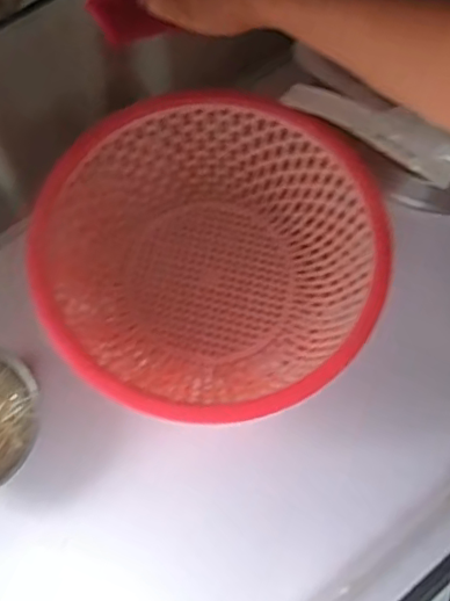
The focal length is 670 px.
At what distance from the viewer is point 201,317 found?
0.742 m

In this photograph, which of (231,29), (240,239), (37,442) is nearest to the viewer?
(231,29)

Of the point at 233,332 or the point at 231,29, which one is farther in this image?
the point at 233,332

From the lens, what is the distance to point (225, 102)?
70.4 centimetres

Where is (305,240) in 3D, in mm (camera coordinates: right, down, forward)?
(91, -68, 760)

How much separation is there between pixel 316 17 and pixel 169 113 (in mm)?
281

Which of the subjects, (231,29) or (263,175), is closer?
(231,29)

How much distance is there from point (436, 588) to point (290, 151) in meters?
0.468

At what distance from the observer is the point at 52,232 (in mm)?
677

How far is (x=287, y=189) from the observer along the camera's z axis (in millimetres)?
760

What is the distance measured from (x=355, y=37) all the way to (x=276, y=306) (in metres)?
0.357

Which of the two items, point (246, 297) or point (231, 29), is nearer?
point (231, 29)

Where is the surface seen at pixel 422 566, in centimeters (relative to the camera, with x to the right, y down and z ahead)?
(18.9, 25.4, 65.8)

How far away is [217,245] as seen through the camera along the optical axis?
76.8 centimetres

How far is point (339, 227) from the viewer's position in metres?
0.719

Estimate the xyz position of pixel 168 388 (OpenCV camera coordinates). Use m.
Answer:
(-0.059, 0.091, 0.703)

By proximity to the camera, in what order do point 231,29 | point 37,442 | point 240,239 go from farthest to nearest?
point 240,239 > point 37,442 > point 231,29

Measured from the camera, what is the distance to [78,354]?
2.012 feet

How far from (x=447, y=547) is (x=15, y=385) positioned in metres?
0.463

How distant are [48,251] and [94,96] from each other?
1.082 feet

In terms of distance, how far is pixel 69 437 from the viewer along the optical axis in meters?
0.713

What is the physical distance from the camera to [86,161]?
67.9 centimetres

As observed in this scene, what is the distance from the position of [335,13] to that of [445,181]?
21.4 centimetres
